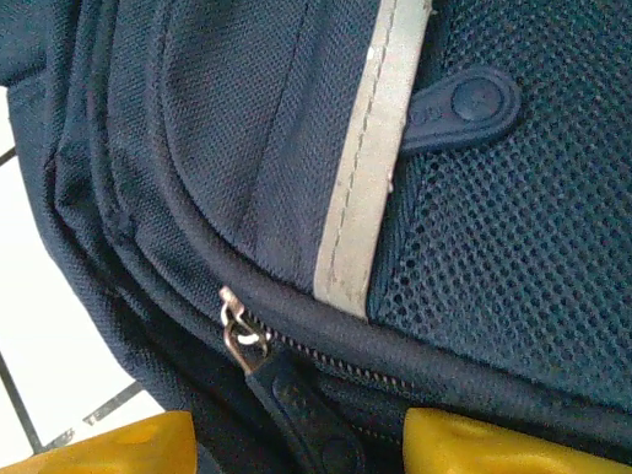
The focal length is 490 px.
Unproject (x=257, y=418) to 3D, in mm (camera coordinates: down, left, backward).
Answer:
(37, 12, -96)

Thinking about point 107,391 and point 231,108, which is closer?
point 231,108

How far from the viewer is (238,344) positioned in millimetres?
90

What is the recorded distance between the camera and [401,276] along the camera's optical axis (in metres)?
0.08

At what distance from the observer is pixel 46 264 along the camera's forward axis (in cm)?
15.7

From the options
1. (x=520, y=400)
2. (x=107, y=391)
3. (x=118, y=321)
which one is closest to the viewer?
(x=520, y=400)

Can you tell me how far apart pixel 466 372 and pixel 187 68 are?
0.07m

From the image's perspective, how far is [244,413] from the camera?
97mm

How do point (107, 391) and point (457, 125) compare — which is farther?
point (107, 391)

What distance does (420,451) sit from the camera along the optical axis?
83mm

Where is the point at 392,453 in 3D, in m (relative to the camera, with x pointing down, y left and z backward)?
(0.042, -0.015, -0.092)

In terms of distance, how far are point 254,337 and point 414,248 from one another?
3.3cm

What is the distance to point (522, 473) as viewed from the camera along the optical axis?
0.07m

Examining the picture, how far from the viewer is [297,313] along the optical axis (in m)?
0.08

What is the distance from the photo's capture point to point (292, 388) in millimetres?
87

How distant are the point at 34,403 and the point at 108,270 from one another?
68mm

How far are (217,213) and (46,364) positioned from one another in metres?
0.10
